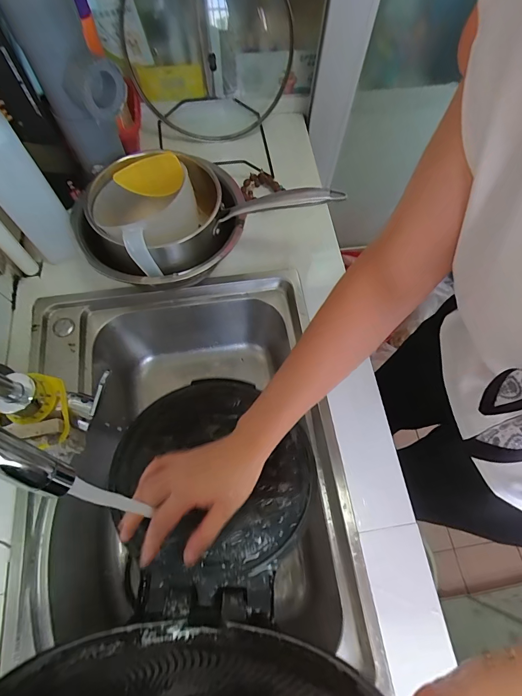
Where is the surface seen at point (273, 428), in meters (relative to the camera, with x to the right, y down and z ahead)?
(0.013, 0.082, 0.361)

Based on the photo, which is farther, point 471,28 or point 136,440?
point 471,28

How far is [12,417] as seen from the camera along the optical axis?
0.415 metres

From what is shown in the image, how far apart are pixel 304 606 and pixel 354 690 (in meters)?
0.349

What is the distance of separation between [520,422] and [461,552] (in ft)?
3.798

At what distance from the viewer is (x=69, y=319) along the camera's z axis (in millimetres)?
561

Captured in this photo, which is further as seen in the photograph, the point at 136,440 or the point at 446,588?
the point at 446,588

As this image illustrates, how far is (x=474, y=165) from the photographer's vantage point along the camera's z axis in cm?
22.9

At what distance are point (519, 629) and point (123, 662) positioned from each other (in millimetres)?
868

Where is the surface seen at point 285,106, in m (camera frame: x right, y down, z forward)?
(0.048, -0.485, 0.709)

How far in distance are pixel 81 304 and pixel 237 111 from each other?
0.516 metres

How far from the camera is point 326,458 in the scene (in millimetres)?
499

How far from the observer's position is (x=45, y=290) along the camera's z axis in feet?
1.934

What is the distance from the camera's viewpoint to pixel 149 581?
1.169 ft

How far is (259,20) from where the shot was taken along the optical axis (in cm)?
64.4

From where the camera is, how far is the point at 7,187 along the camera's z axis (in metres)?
0.472

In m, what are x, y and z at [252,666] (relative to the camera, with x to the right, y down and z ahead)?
(-0.007, 0.260, 0.288)

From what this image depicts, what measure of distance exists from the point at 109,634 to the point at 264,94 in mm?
887

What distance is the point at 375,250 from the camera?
333mm

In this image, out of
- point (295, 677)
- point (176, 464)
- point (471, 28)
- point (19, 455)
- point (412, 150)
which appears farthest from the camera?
point (412, 150)

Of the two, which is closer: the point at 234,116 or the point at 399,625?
the point at 399,625

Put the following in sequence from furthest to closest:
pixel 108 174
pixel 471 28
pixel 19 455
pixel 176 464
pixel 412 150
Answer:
pixel 412 150
pixel 471 28
pixel 108 174
pixel 176 464
pixel 19 455

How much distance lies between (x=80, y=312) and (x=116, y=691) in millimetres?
474
